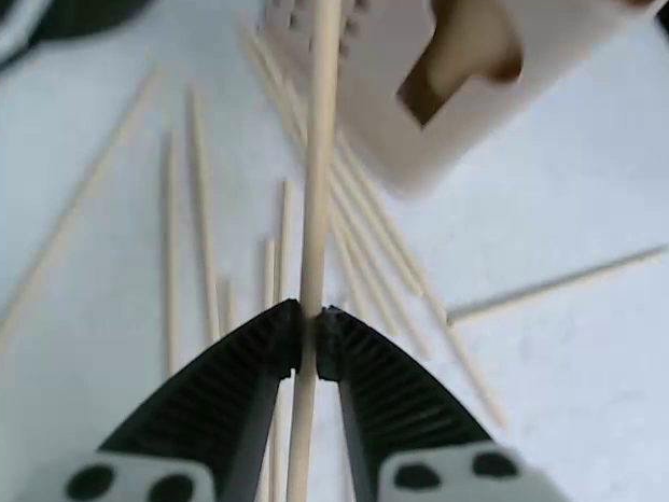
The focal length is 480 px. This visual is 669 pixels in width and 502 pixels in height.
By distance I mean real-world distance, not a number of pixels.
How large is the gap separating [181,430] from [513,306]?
0.803ft

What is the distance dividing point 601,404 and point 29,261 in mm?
322

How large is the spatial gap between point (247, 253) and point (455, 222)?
127 millimetres

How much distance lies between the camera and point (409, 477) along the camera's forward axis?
7.4cm

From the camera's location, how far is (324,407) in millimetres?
250

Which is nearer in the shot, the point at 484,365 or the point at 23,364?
the point at 23,364

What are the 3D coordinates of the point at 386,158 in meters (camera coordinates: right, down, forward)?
(0.030, -0.054, 0.284)

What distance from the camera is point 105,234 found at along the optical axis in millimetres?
244

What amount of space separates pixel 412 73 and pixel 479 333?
0.493ft

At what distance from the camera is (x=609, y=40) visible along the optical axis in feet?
0.512

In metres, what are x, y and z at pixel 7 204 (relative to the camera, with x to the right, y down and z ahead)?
(-0.156, -0.022, 0.235)

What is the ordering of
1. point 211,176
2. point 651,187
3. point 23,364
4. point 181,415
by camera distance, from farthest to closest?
point 651,187 > point 211,176 > point 23,364 > point 181,415

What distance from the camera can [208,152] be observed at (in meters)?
0.265

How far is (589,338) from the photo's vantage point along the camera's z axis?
29.9cm

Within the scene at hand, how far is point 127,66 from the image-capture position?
0.265 metres

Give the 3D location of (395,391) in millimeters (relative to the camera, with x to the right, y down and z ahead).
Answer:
(12, 28, 98)

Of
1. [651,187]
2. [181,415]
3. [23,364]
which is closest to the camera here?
[181,415]

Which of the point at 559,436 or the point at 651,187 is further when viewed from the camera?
the point at 651,187

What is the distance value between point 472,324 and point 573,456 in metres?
0.094

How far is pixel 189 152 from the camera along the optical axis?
0.262 m

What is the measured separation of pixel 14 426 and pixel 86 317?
5.4 cm

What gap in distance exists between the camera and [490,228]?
29.9cm

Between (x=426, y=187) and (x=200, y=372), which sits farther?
(x=426, y=187)
